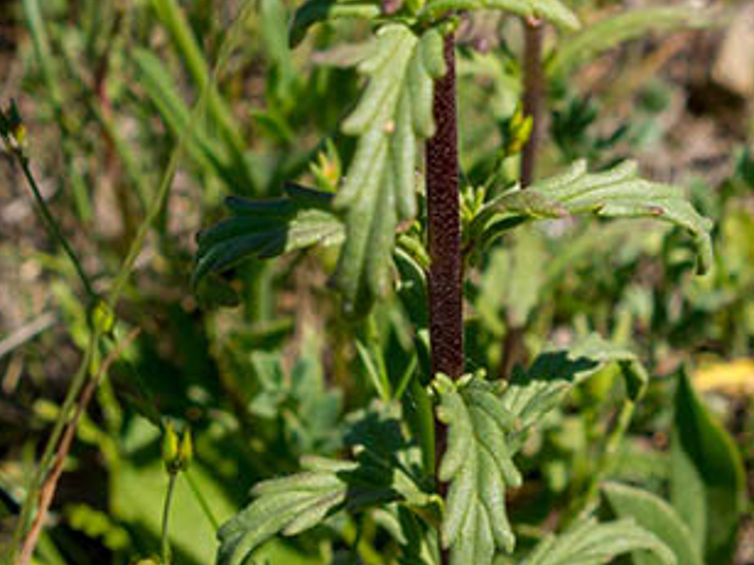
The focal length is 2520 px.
From the camera, how far is the green leaf @ (386, 151) in cm?
18.2 centimetres

